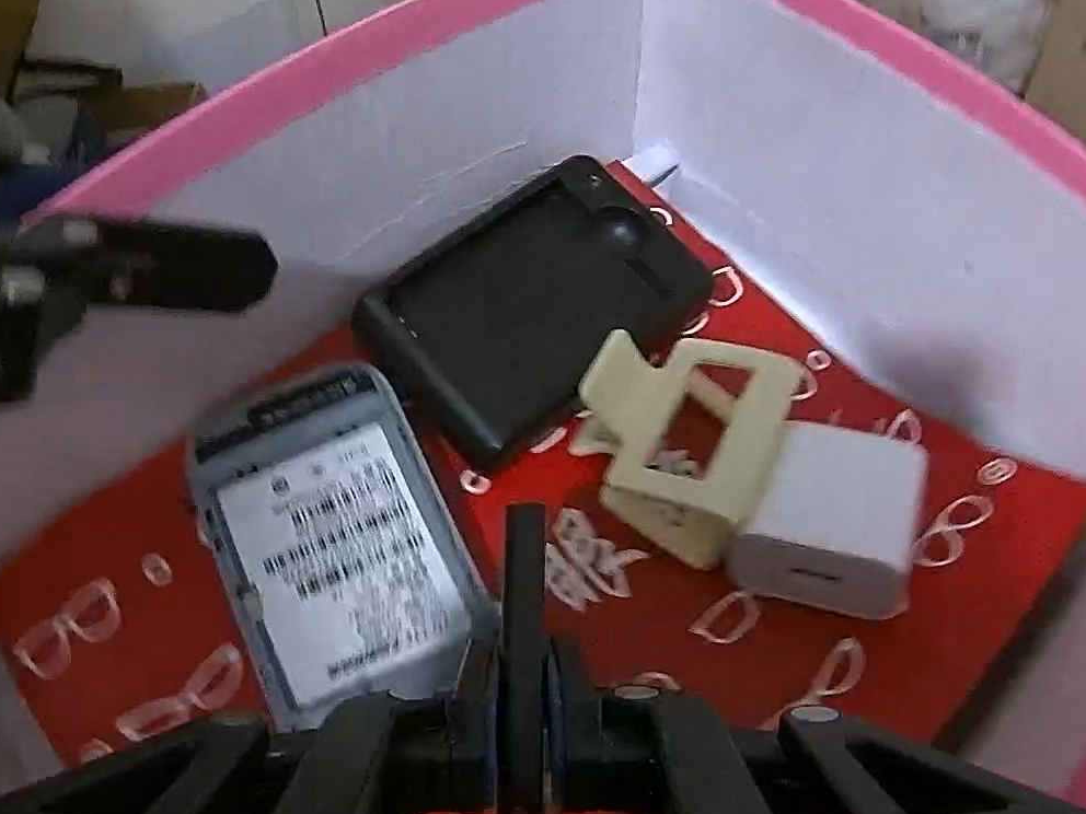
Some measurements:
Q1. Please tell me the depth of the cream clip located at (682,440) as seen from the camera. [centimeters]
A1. Approx. 20.7 centimeters

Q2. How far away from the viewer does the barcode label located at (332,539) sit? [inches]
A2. Approx. 8.0 inches

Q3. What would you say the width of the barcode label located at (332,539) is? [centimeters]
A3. Approx. 4.6 centimeters

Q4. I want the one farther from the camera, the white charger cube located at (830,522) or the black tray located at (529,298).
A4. The black tray

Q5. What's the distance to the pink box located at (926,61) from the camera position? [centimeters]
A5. Approx. 16.2 centimeters

